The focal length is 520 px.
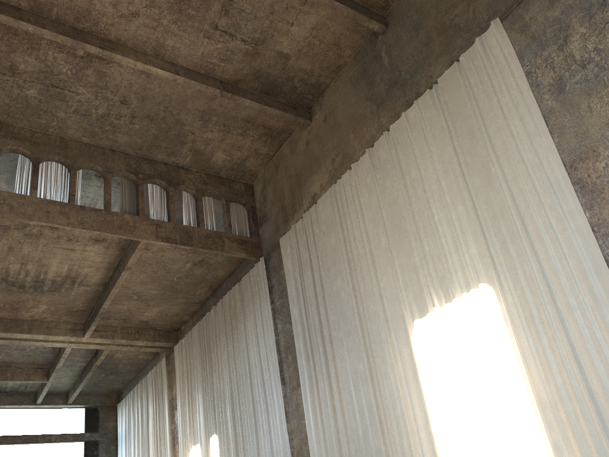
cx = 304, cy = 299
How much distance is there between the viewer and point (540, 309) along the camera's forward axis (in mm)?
7772

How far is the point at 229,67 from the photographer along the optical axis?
1265cm

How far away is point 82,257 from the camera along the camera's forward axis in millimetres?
15332

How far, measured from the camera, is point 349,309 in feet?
38.2

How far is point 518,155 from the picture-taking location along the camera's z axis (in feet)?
27.4

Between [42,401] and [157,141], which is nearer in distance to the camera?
[157,141]

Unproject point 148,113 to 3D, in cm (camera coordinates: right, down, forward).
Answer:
(-406, -483, 1358)

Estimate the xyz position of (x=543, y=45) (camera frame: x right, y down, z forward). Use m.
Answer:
(3.84, -4.08, 8.41)

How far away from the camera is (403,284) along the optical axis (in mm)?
10236

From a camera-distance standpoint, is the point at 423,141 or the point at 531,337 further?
the point at 423,141

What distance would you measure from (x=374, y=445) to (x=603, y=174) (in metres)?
6.31

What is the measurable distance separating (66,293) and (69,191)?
188 inches

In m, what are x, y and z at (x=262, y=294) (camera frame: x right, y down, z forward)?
(-1.22, -0.14, 15.22)

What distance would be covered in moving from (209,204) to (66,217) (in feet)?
14.3

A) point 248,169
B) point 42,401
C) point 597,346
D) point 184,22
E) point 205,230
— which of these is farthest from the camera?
point 42,401

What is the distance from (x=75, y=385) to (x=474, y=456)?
861 inches

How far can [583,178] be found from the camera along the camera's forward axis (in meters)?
7.60

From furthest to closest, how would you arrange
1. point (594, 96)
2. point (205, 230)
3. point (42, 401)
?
point (42, 401), point (205, 230), point (594, 96)

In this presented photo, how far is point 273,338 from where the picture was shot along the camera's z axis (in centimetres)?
1443

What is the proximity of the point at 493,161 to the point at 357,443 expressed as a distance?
6.10 meters

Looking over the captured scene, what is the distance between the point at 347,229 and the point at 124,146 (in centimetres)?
700

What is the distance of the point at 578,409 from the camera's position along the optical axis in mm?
7112

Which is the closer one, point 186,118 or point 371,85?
point 371,85
